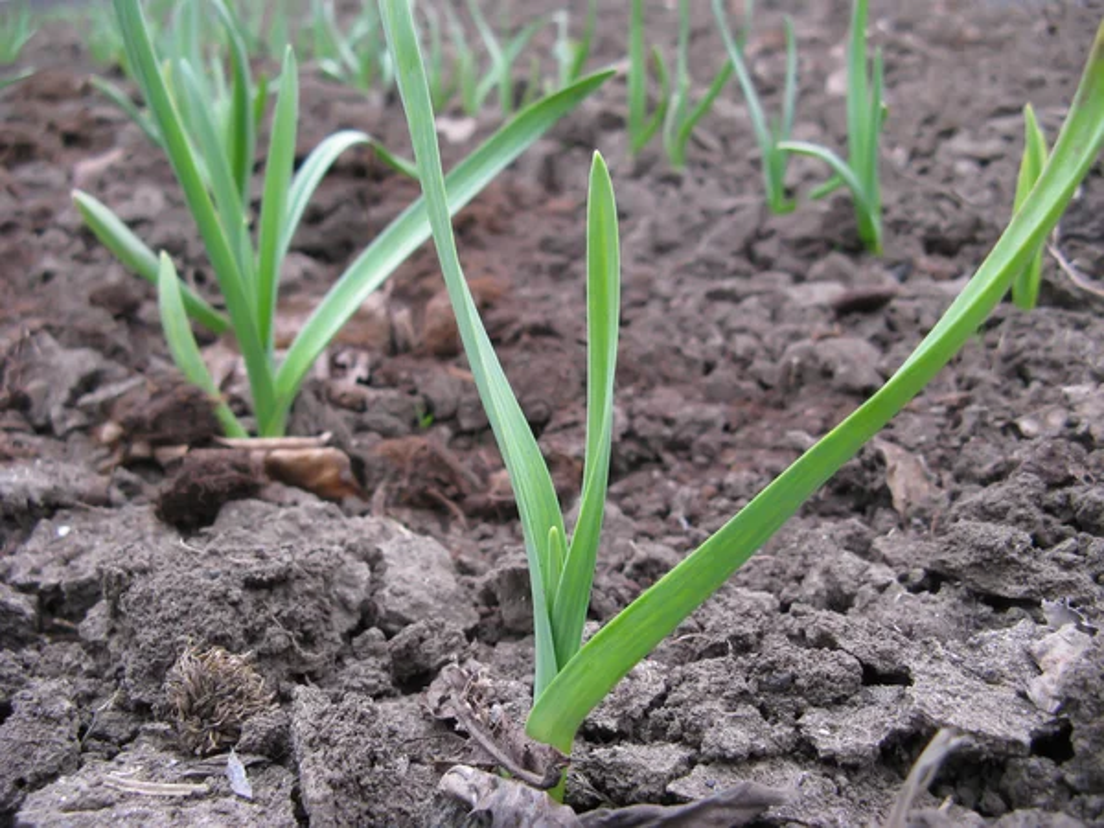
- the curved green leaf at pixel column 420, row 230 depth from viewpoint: 0.44 m
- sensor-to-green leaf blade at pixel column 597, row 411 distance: 0.30 m
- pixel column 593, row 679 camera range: 0.29 m
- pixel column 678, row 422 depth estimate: 0.46 m
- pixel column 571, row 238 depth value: 0.60 m
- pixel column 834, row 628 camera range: 0.33 m
